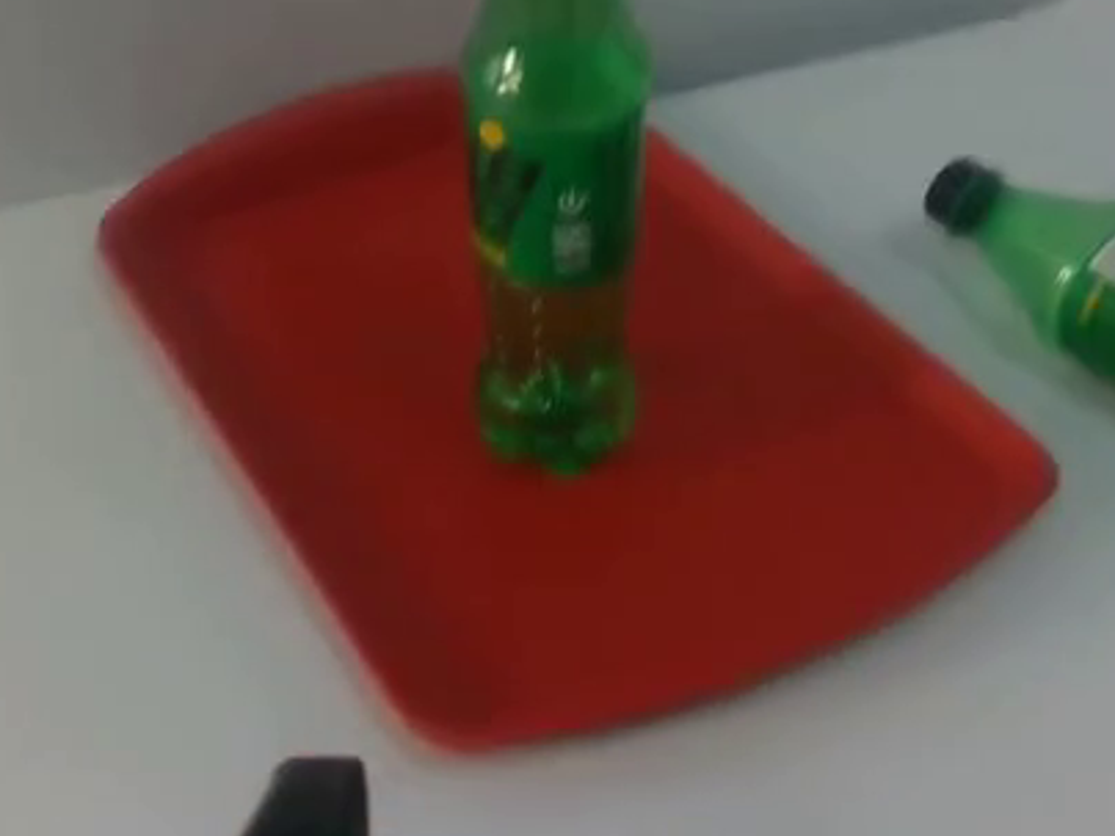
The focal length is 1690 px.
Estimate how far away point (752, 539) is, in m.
0.593
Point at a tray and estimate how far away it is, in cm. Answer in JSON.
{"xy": [735, 572], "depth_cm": 58.2}
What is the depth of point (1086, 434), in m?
0.627
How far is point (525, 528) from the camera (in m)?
0.602
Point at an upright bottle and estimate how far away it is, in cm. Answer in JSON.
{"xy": [556, 155], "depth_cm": 52.0}
